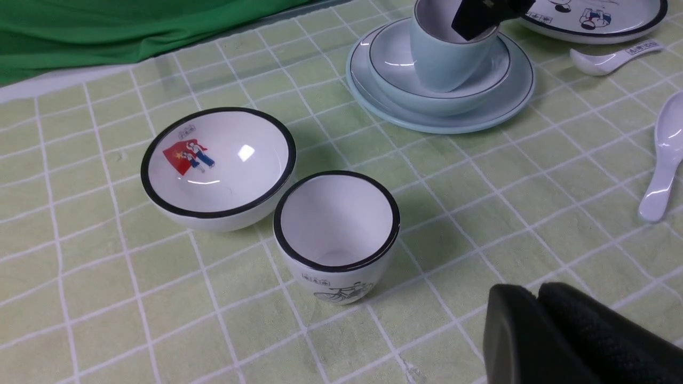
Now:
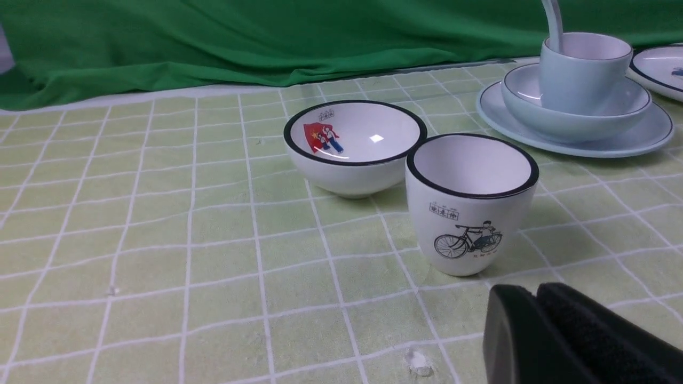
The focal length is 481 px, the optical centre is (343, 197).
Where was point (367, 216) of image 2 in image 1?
[250, 245]
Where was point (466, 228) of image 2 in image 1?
[339, 289]
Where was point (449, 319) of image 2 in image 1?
[337, 358]
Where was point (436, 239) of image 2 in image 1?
[315, 293]
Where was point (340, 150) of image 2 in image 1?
[211, 164]
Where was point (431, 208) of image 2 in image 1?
[304, 277]
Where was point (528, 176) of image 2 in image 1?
[390, 227]
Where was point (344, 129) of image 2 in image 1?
[211, 141]
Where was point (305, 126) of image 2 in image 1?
[165, 152]
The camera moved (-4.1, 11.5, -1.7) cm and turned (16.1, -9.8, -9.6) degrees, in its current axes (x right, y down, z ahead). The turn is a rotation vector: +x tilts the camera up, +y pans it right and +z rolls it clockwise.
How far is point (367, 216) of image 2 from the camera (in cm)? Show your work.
In image 1: (250, 245)
Lens distortion: small
Corrected for the turn = (250, 245) rotated by (-16.1, 9.8, 9.6) degrees = (312, 376)
Disparity in y = 376 - 216 = 160 px
Pixels from centre = 376 - 197 = 179 px
Depth = (focal length × move down - pixels from centre × move ahead) / disparity = (481 × 11.5 - 179 × (-1.7)) / 160 = (5531.5 - (-304.3)) / 160 = 5835.8 / 160 = 36.5 cm
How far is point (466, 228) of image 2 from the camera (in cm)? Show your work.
In image 1: (339, 289)
Lens distortion: small
Corrected for the turn = (339, 289) rotated by (-16.1, 9.8, 9.6) degrees = (397, 448)
Disparity in y = 448 - 228 = 220 px
Pixels from centre = 448 - 197 = 251 px
Depth = (focal length × move down - pixels from centre × move ahead) / disparity = (481 × 11.5 - 251 × (-1.7)) / 220 = (5531.5 - (-426.7)) / 220 = 5958.2 / 220 = 27.1 cm
